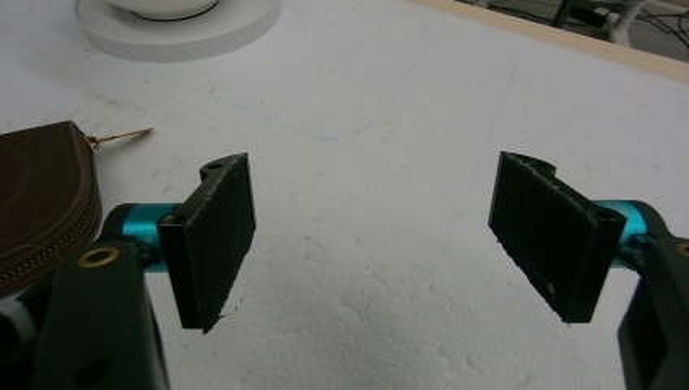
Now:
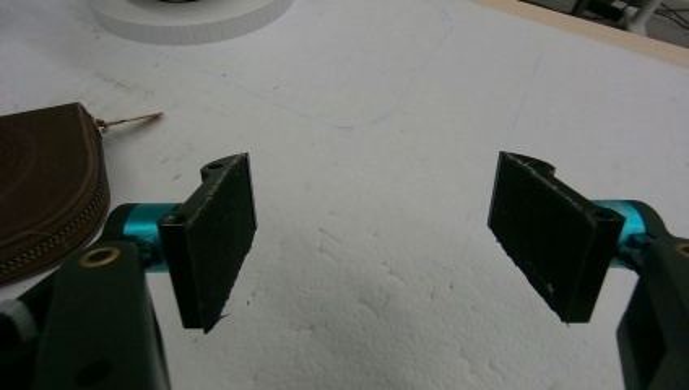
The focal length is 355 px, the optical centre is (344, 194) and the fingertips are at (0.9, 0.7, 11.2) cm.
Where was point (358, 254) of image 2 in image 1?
[341, 259]
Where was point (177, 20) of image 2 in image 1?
[166, 38]
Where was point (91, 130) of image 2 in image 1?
[83, 147]
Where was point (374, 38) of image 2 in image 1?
[357, 51]
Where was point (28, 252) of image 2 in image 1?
[23, 265]
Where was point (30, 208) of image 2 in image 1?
[24, 223]
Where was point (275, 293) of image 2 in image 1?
[262, 299]
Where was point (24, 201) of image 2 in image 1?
[19, 216]
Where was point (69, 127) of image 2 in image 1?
[61, 144]
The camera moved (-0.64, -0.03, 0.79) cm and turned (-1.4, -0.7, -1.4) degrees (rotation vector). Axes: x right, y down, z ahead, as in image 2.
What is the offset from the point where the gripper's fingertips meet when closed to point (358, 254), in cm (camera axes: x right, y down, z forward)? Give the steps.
Match in image 1: (341, 259)
Lens distortion: small
Corrected for the turn = (341, 259) rotated by (1.4, 0.7, 1.4) degrees = (344, 250)
Shift in x = 344 - 358 = -14 px
Pixels from centre = 344 - 344 = 0 px
Depth = (focal length * move right - pixels from centre * move ahead) / shift = (355 * (-0.64) - 0 * 0.79) / (-14) = (-227.2 - 0) / (-14) = -227.2 / (-14) = 16.2 cm
Right of the camera = (x - centre x) * depth / focal length = (358 - 344) * 16.2 / 355 = 0.6 cm
Down from the camera = (y - centre y) * depth / focal length = (254 - 194) * 16.2 / 355 = 2.7 cm
From the fingertips = (right, down, depth) - fingertips = (0.6, 2.7, 16.2) - (0.9, 0.7, 11.2) = (-0.3, 2.0, 5.0) cm
Between the fingers? no
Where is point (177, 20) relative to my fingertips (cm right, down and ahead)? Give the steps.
Match in image 1: (166, 38)
Lens distortion: small
Corrected for the turn = (166, 38) rotated by (1.4, 0.7, 1.4) degrees = (173, 24)
Shift in x = 173 - 177 = -4 px, too small to triangulate
Depth: about 25.2 cm
Right of the camera: about -11.9 cm
Down from the camera: about -12.5 cm
From the fingertips = (right, down, depth) - fingertips = (-11.9, -12.5, 25.2) - (0.9, 0.7, 11.2) = (-12.8, -13.2, 14.0) cm
Between the fingers? no
